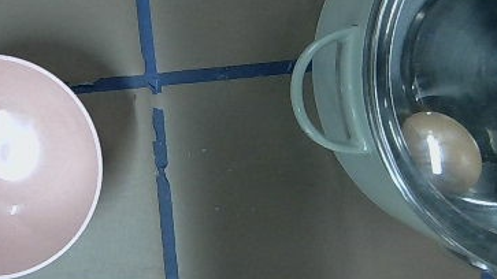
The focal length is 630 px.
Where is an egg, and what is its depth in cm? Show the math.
Location: (441, 148)
Endpoints: (409, 116), (476, 182)
Apparent span = √((476 − 409)² + (182 − 116)²) = 94 px
Actual span ≈ 5.8 cm
Depth = focal length × actual span / apparent span = 630 × 5.8 / 94 = 38.9 cm
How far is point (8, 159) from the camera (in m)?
0.474
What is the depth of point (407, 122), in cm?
40.9
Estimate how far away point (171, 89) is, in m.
0.477
